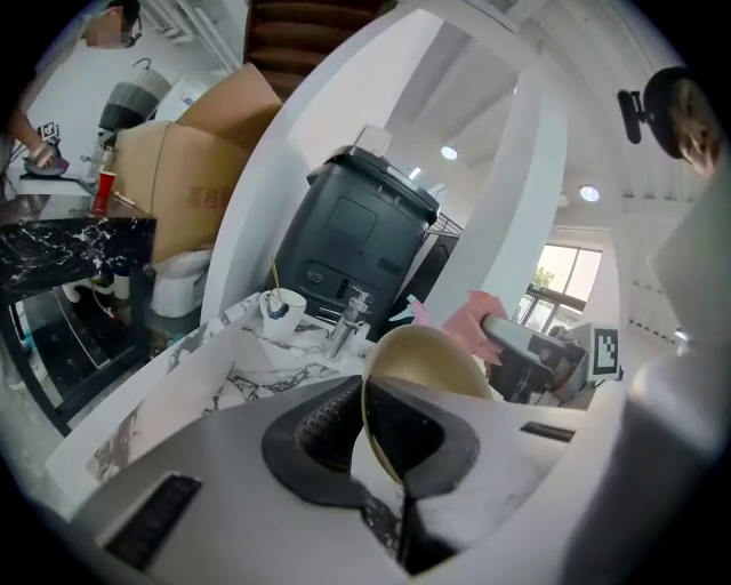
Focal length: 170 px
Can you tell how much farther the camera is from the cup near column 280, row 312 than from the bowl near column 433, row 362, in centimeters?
The cup near column 280, row 312 is 16.7 centimeters farther back.

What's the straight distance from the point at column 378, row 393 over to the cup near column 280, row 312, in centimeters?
26.9 centimeters

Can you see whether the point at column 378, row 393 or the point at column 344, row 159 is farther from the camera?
The point at column 344, row 159 is deeper.

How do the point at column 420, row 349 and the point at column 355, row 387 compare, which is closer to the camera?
That would be the point at column 355, row 387.

